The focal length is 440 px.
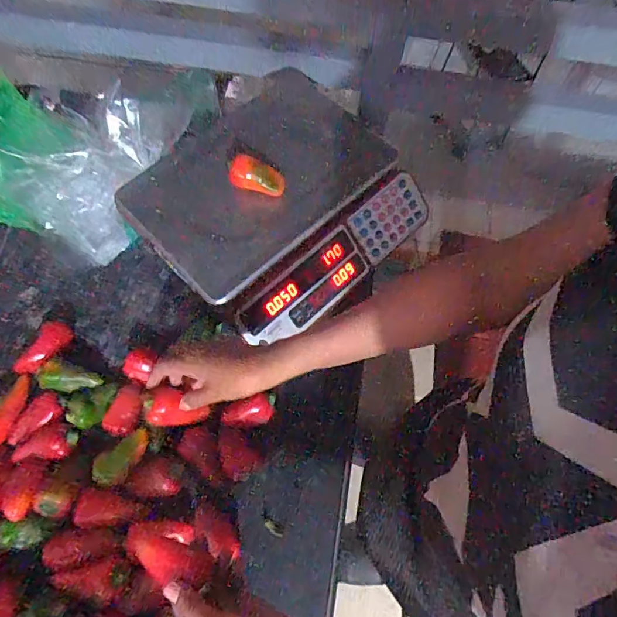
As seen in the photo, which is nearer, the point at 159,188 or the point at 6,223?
the point at 159,188

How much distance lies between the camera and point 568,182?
0.59 meters

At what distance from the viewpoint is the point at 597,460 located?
7.68 inches

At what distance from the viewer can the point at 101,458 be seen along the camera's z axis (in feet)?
1.73

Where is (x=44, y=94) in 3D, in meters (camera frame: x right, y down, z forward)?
(-0.409, -0.332, 0.675)

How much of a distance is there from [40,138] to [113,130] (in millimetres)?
104

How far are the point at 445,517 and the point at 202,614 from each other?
0.715 ft

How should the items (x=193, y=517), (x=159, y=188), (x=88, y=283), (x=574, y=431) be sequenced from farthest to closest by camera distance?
(x=88, y=283)
(x=159, y=188)
(x=193, y=517)
(x=574, y=431)

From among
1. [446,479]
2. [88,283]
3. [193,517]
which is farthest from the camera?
[88,283]

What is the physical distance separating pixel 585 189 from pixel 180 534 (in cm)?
68.5

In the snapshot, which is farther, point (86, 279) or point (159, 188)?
point (86, 279)

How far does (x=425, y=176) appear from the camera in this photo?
2.094 feet

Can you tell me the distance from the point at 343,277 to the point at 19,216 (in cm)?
49.9

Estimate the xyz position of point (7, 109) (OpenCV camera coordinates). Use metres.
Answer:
(-0.442, -0.292, 0.640)

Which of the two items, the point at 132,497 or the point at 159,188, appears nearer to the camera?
the point at 132,497

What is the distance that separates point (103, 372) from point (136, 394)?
5.7 cm

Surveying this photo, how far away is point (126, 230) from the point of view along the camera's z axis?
2.180 ft

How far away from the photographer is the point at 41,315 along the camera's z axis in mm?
625

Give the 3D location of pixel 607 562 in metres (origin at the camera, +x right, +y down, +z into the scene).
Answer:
(0.122, 0.104, 0.178)

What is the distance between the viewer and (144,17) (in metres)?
0.66

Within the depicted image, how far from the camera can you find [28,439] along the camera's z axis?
1.745 ft

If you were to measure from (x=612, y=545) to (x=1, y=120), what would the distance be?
820 millimetres

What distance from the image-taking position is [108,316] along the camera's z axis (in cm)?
63.5
